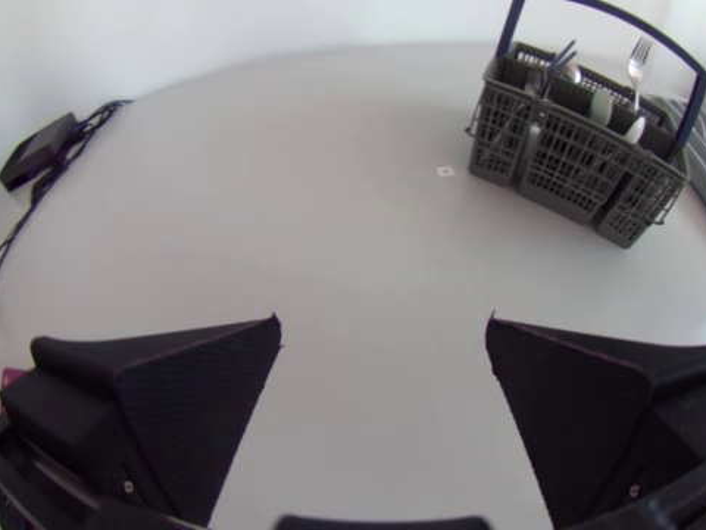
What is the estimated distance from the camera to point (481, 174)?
33.2 cm

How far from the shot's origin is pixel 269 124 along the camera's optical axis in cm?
41.8

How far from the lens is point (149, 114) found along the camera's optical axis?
0.49 m

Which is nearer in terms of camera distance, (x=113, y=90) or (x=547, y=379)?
(x=547, y=379)

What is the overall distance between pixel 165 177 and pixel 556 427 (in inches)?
18.21

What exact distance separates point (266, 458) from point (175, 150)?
410mm

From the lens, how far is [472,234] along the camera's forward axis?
30.0cm

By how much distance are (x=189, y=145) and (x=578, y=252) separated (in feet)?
1.67

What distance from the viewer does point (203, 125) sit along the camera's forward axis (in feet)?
1.44

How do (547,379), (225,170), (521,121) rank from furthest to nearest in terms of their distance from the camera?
(225,170) → (521,121) → (547,379)

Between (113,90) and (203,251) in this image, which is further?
(113,90)

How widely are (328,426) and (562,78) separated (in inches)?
14.87

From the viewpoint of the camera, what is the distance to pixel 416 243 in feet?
0.98

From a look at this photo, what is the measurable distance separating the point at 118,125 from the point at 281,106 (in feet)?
1.18

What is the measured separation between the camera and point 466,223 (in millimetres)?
308

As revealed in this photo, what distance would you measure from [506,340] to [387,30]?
0.64 metres

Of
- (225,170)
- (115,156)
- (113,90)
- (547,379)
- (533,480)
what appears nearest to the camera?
(547,379)

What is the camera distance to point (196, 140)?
1.370 ft

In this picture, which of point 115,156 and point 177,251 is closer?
point 177,251

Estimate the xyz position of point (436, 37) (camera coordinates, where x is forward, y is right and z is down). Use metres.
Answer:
(0.543, 0.160, -0.457)

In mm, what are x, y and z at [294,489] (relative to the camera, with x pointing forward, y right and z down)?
(199, -45, 162)

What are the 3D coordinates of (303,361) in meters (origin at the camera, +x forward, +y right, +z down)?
(0.251, -0.039, 0.075)

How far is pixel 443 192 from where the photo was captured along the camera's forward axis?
33.1 centimetres
